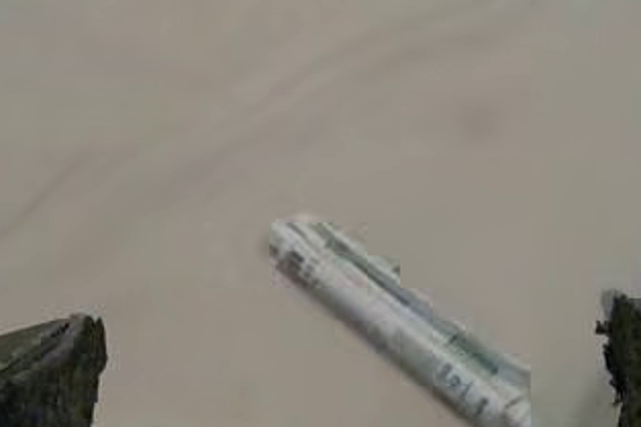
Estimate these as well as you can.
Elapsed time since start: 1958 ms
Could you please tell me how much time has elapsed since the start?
The elapsed time since the start is 1958 ms.
How long is the rolled paper wrapper near (399, 325) in actual size, in cm? Digits only.
15.4
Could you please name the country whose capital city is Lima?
Peru
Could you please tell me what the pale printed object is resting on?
It is resting on a plain beige-grey surface.
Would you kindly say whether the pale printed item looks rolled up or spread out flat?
It looks rolled up into a long, narrow shape.
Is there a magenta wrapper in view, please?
No, there is no magenta wrapper in view.
